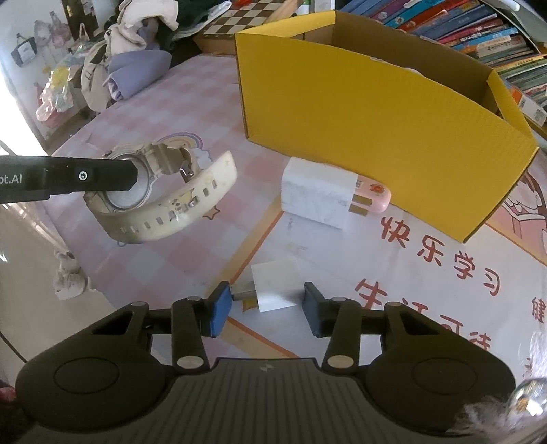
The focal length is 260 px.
From the image, the width of the white block seen at (316, 191) is estimated at 5.0 centimetres.
From the look of it, the white block seen at (316, 191) is 16.9 centimetres from the camera.
